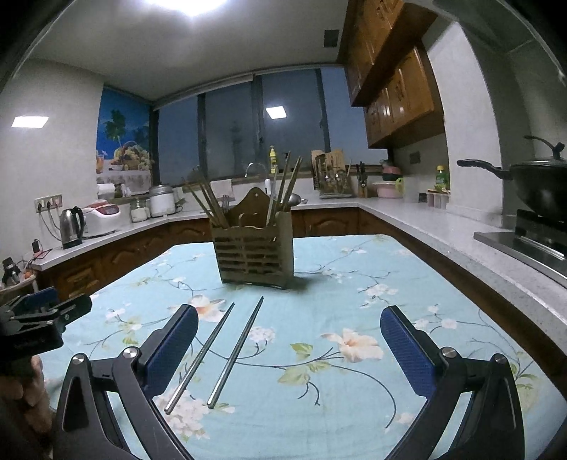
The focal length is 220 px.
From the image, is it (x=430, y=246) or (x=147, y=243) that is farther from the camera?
(x=147, y=243)

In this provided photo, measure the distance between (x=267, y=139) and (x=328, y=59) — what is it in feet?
3.68

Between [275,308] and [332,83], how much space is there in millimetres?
2309

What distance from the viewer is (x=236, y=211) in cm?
44.8

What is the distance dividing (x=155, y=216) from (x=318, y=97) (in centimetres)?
198.2

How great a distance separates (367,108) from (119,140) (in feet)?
7.99

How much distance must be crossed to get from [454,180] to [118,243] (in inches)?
69.77

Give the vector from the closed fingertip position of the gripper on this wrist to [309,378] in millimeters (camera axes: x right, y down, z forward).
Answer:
(20, 97, 56)

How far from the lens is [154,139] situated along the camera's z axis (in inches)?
80.96

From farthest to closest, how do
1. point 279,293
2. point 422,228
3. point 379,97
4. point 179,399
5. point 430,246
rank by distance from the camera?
point 379,97
point 422,228
point 430,246
point 279,293
point 179,399

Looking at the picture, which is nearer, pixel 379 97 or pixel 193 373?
pixel 193 373

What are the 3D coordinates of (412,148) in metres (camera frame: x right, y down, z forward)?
(1.009, -0.768, 1.439)

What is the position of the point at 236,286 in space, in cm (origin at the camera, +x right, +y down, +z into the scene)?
(-10.0, 8.6, 41.2)

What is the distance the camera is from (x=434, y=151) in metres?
1.11

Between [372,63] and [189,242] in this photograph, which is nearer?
[372,63]

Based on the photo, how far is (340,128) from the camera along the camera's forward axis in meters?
1.88

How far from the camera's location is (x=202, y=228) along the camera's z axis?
1526mm

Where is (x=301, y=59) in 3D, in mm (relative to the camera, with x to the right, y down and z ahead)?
(138, -1866, 1630)

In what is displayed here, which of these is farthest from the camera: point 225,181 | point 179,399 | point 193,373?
point 225,181

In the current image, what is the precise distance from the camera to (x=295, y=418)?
139 millimetres

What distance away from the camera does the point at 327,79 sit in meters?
1.77

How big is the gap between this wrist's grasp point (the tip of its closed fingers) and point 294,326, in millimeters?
166

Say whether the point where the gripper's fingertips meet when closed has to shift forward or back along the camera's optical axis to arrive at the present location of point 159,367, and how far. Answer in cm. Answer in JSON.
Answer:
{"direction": "back", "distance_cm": 6.7}

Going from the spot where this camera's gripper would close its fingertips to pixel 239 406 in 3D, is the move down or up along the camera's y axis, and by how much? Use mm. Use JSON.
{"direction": "down", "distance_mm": 111}

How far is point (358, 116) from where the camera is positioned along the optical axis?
1.81 metres

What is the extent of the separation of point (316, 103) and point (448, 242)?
2.06 m

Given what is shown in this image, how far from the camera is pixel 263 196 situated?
0.43m
